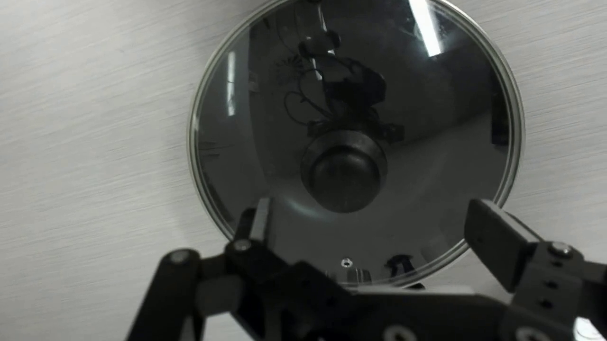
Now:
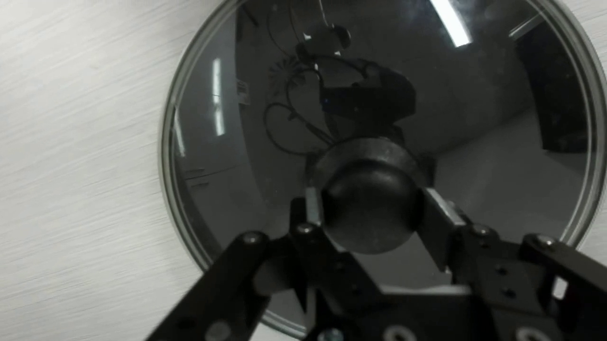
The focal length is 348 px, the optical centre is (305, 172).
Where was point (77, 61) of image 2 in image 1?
[105, 44]
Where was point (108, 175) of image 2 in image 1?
[127, 143]
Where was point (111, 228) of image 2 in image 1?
[127, 189]
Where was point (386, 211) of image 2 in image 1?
[353, 181]
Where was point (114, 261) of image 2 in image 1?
[128, 217]
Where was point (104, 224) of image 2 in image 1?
[121, 185]
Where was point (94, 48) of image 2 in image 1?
[120, 33]
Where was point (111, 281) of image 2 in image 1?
[125, 234]
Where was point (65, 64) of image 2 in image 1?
[94, 45]
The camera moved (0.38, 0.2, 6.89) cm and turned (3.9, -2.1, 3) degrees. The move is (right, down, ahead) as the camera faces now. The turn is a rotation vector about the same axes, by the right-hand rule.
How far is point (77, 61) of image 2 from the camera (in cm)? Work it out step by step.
Same point in image 1: (105, 44)
Lens distortion: small
With the camera's turn undone = (105, 44) rotated by (-3.9, 2.1, -3) degrees = (120, 82)
Shift in x = 120 - 77 = 43 px
Pixels from centre = 120 - 305 = -185 px
Depth = (focal length · move right - pixels from centre · move ahead) / shift = (348 · 0.38 - (-185) · 6.89) / 43 = (132.24 - (-1274.65)) / 43 = 1406.89 / 43 = 32.7 cm
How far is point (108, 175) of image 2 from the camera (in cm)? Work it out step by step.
Same point in image 1: (127, 143)
Lens distortion: small
With the camera's turn undone = (127, 143) rotated by (-3.9, 2.1, -3) degrees = (143, 176)
Shift in x = 143 - 108 = 35 px
Pixels from centre = 143 - 305 = -162 px
Depth = (focal length · move right - pixels from centre · move ahead) / shift = (348 · 0.38 - (-162) · 6.89) / 35 = (132.24 - (-1116.18)) / 35 = 1248.42 / 35 = 35.7 cm
